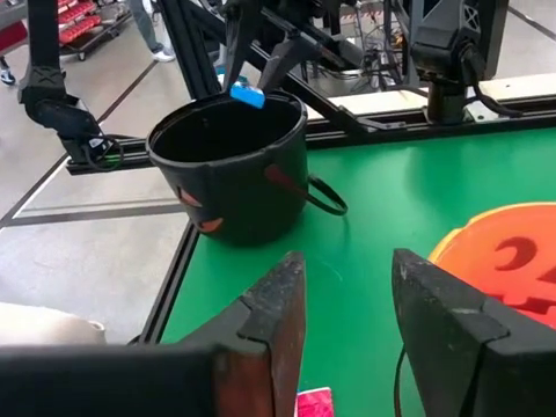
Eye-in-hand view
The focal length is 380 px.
Question: Guess how far the surface at (335, 184) is from the lens.
1. 42.7 in 2. 20.3 in
Answer: 2

Question: farther from camera: the surface at (432, 275) or the surface at (363, 331)?
1. the surface at (432, 275) 2. the surface at (363, 331)
Answer: 2

Question: What's the distance to the surface at (385, 114) from the camera position?
1. 23.8 in 2. 46.4 in
Answer: 1

Question: Is the surface at (469, 263) at less than 20 in from the camera?
1. No 2. Yes
Answer: 2

Question: For my depth test, please say which of the surface at (81, 173) and the surface at (453, 235) is the farther object.
1. the surface at (453, 235) 2. the surface at (81, 173)
Answer: 2

Question: In the actual world, the surface at (385, 114) is how far from the surface at (453, 235)?
1. 4.9 in 2. 7.4 in 3. 11.0 in 4. 16.5 in
Answer: 4

